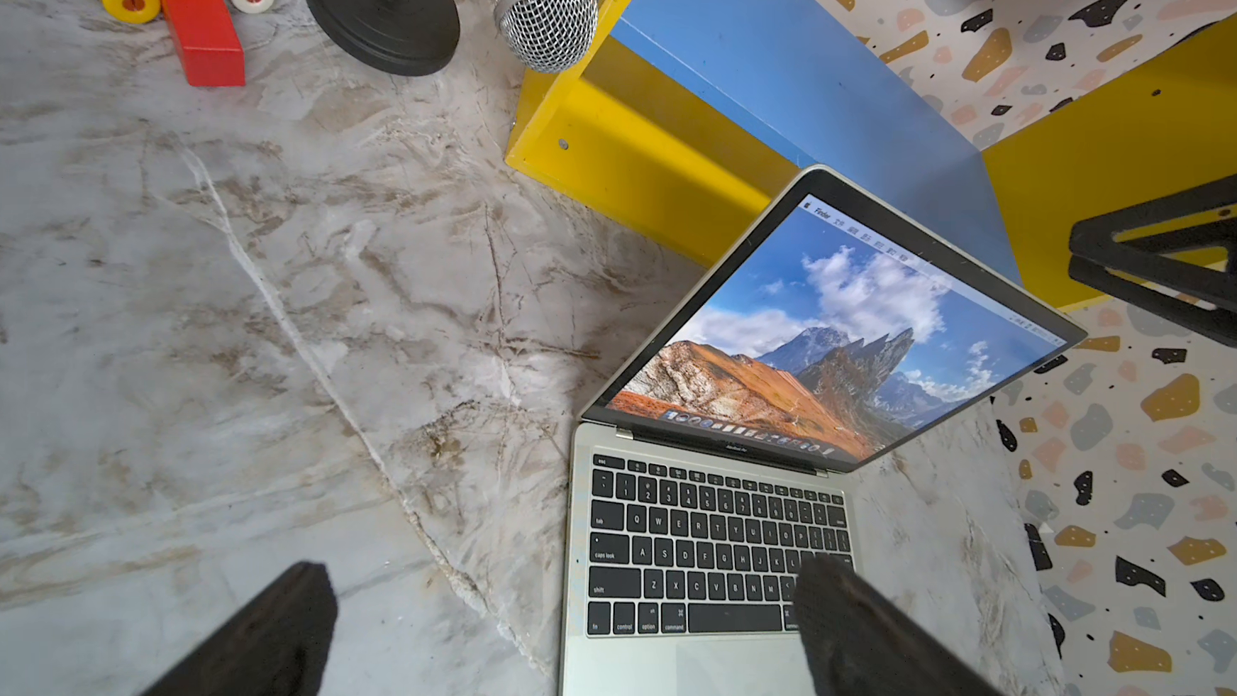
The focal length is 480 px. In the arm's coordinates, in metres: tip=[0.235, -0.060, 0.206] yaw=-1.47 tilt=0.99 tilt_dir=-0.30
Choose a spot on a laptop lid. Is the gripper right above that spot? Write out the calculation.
Laptop lid: at (839, 327)
Going straight down, the gripper lands at: (376, 556)
Gap right in the picture ≈ 0.220 m
Gap up in the picture ≈ 0.115 m
Picture right, in the arm's axes = (cos(yaw), sin(yaw)) = (cos(-1.47), sin(-1.47)) = (0.101, -0.995)
Picture up, in the arm's axes = (-sin(yaw), cos(yaw)) = (0.995, 0.101)
Move = gap right · picture right + gap up · picture up = 0.220 · (0.101, -0.995) + 0.115 · (0.995, 0.101) = (0.137, -0.207) m
New position = tip + move = (0.235, -0.060) + (0.137, -0.207) = (0.372, -0.267) m
Distance to move = √(0.137² + (-0.207)²) = 0.248 m
Lined up (within 0.02 m)? 0.248 ≥ 0.02, so no
